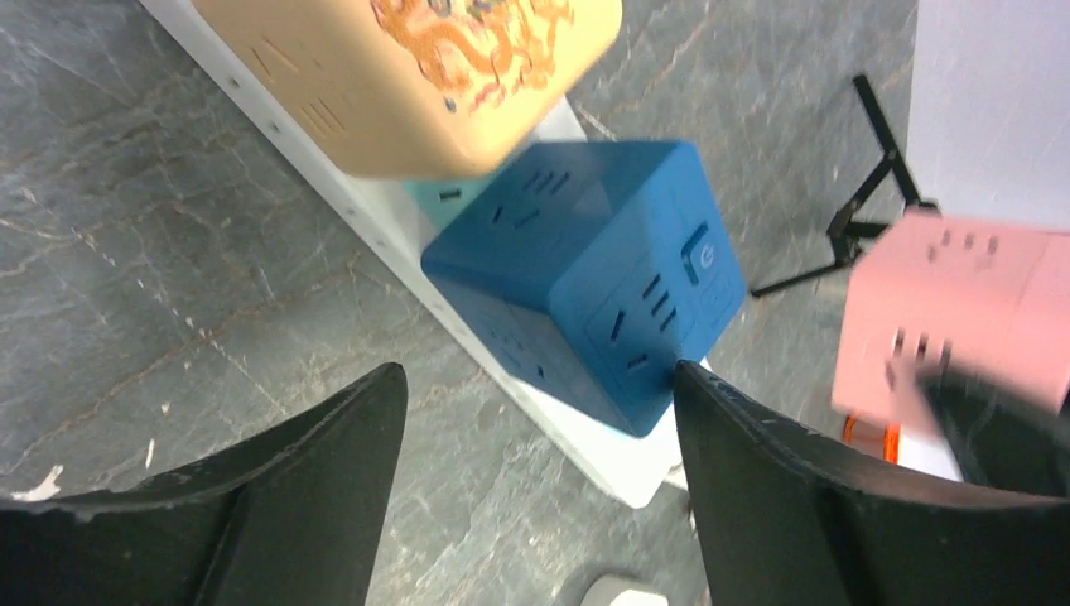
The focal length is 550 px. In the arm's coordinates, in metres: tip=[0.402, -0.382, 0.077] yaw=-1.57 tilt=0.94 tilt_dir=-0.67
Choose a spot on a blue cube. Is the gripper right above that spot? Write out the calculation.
Blue cube: pixel (581, 265)
Spot straight below the gripper: (536, 372)
Gap right in the picture ≈ -0.008 m (as if seen from straight overhead; perspective puts the point's pixel right of the landing spot)
Gap up in the picture ≈ 0.033 m
Picture right, in the arm's axes = (cos(yaw), sin(yaw)) = (cos(-1.57), sin(-1.57)) = (0.001, -1.000)
Picture up, in the arm's axes = (-sin(yaw), cos(yaw)) = (1.000, 0.001)
Move = gap right * picture right + gap up * picture up = -0.008 * (0.001, -1.000) + 0.033 * (1.000, 0.001) = (0.033, 0.008) m
Target = tip + move = (0.402, -0.382) + (0.033, 0.008) = (0.435, -0.374) m
Distance to move = sqrt(0.033^2 + 0.008^2) = 0.034 m
Lined up (within 0.02 m)? 0.034 >= 0.02, so no
